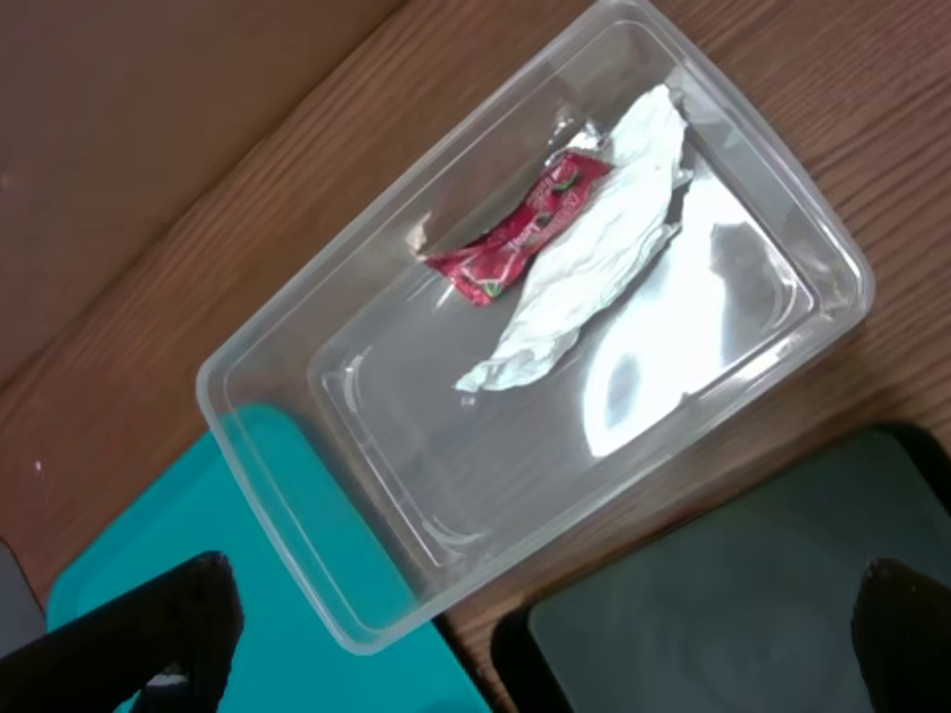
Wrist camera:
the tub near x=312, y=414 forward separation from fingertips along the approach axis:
13 inches.
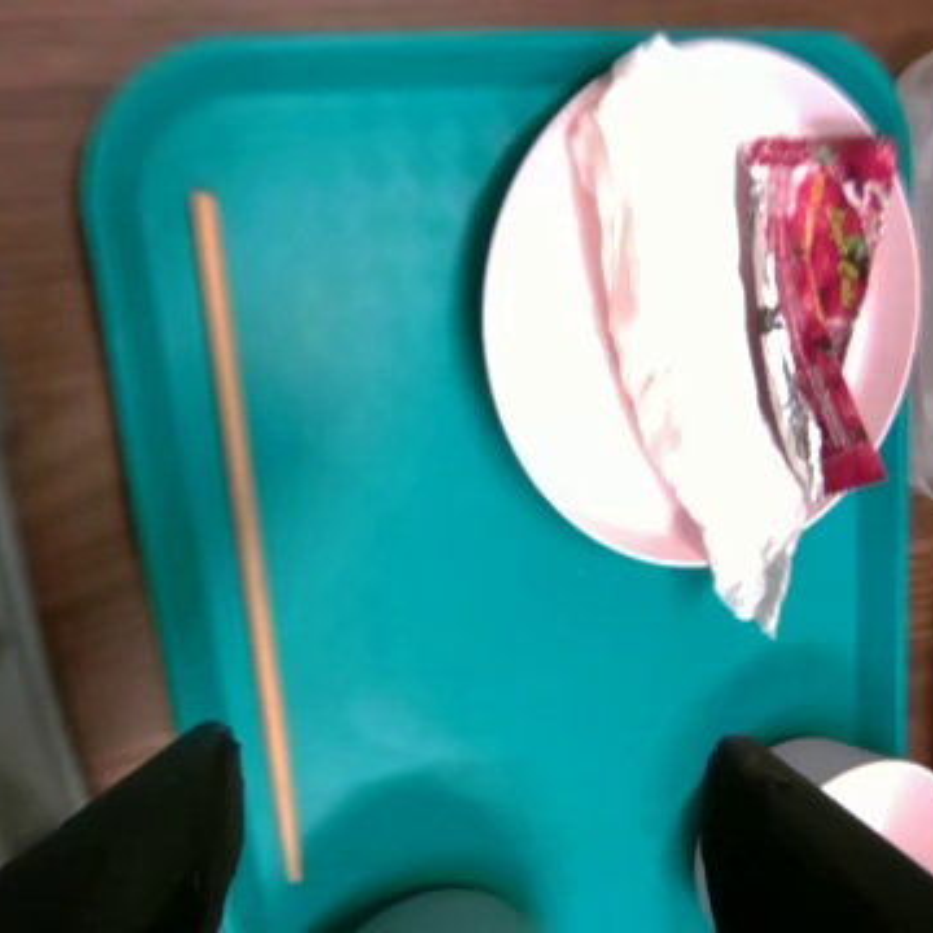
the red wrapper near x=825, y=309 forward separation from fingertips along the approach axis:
9 inches.
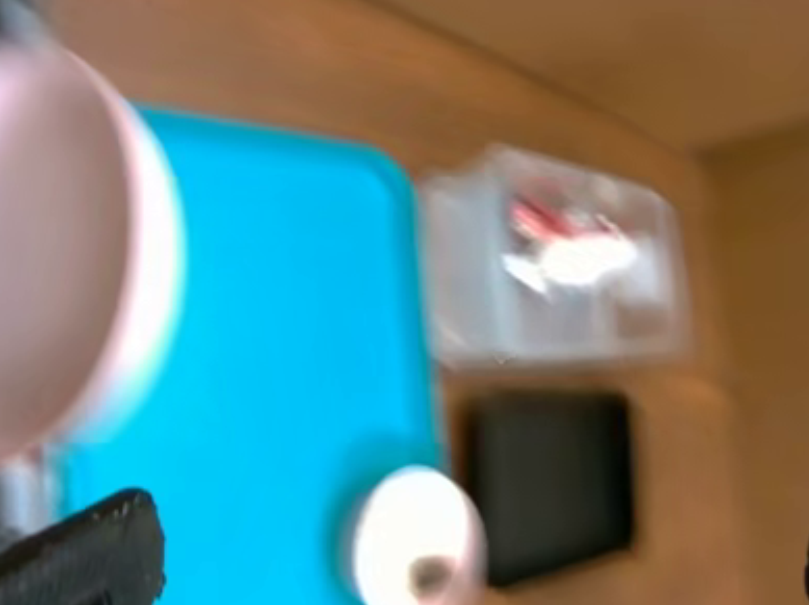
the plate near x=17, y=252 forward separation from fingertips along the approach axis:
8 inches.
